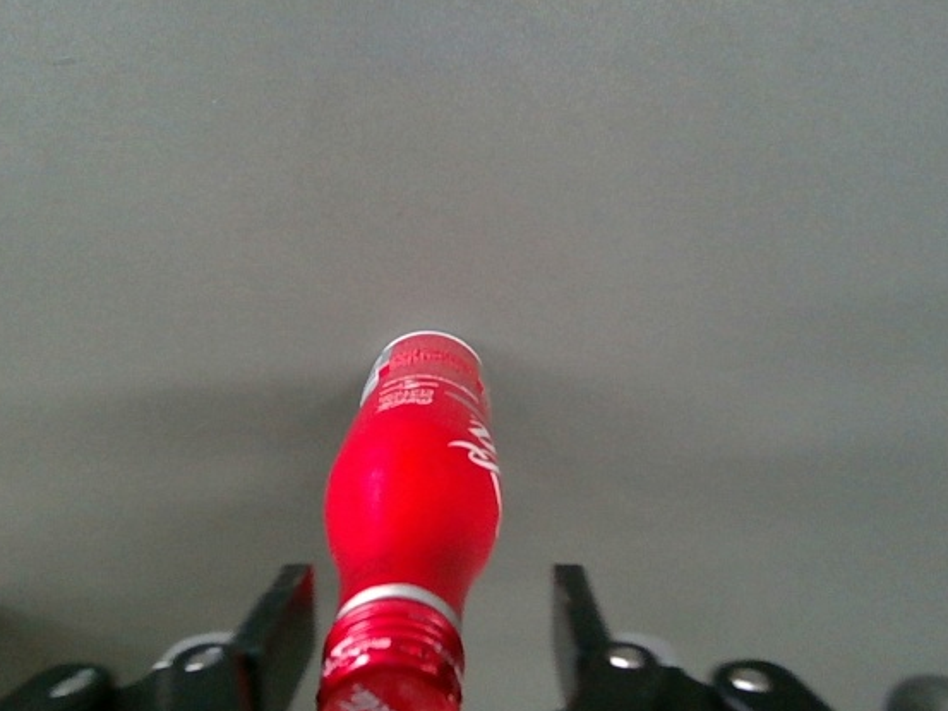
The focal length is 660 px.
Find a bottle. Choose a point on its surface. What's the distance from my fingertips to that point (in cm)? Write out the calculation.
Where the fingertips would meet: pixel (424, 594), depth ≈ 15.5 cm
Bottle: pixel (415, 487), depth ≈ 15.5 cm
Ahead = object depth - fingertip depth = 15.5 - 15.5 = 0.0 cm
Right of the fingertips ≈ -0.2 cm
Down from the fingertips ≈ -2.5 cm
Total distance = √(ahead² + right² + down²) = √(0.0² + (-0.2)² + (-2.5)²) = 2.5 cm
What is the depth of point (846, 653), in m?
0.34
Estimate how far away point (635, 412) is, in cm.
29.7
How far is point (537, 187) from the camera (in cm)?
27.0
